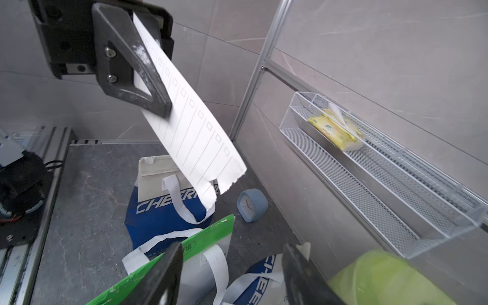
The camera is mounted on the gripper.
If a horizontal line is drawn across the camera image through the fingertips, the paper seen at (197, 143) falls above it.
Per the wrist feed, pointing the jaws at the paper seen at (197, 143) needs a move up.
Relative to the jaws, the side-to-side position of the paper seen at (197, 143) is 3 cm to the left.
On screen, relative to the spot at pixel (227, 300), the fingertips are higher.
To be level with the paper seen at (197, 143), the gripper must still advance 5 cm.
